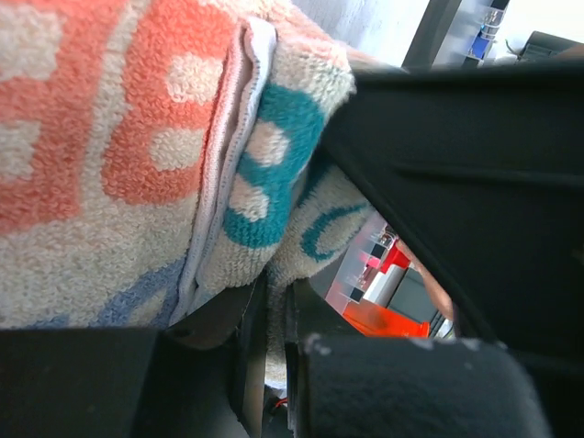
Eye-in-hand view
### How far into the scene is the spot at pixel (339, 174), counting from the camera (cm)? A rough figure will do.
10 centimetres

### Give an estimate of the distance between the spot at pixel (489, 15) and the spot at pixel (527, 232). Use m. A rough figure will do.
0.78 metres

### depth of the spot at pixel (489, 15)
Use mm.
678 millimetres

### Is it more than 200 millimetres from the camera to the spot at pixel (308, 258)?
no

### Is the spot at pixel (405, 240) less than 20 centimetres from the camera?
yes

